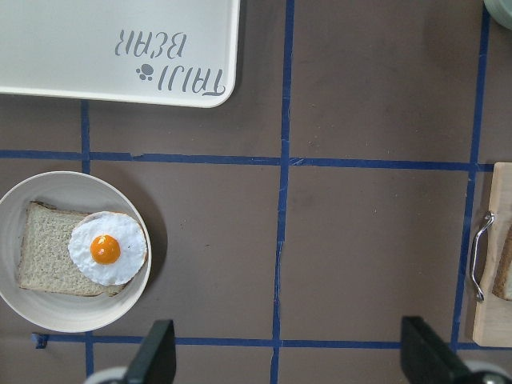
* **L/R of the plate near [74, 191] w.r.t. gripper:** Left.
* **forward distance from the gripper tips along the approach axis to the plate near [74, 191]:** 11.7 inches.
